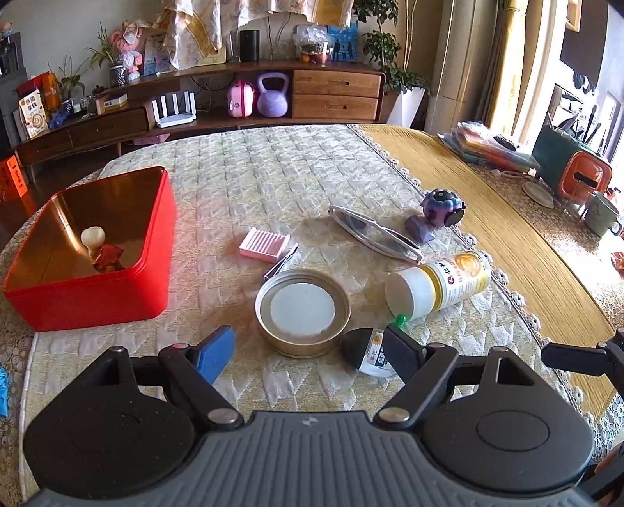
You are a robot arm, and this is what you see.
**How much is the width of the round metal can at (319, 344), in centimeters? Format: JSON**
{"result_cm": 7.4}

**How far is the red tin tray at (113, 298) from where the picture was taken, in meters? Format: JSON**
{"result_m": 0.202}

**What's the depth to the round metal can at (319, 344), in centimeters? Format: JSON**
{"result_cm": 20.8}

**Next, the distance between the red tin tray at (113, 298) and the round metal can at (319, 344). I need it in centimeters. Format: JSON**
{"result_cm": 17.2}

